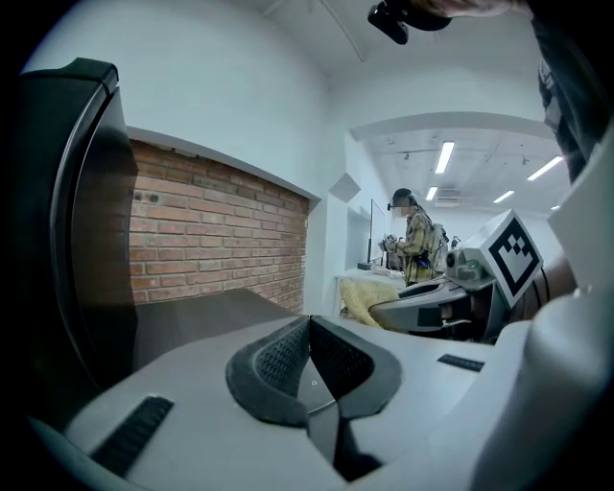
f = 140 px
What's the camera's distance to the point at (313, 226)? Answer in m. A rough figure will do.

1.2 metres

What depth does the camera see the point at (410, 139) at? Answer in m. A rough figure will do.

2.0 metres

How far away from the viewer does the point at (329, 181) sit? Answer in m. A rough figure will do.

1.1 metres

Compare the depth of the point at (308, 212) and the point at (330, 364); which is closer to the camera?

the point at (330, 364)

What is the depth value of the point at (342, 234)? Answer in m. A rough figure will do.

1.4 metres

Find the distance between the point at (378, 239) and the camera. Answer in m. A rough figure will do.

2.3 metres

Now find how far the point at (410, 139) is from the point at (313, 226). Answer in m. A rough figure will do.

2.7 metres

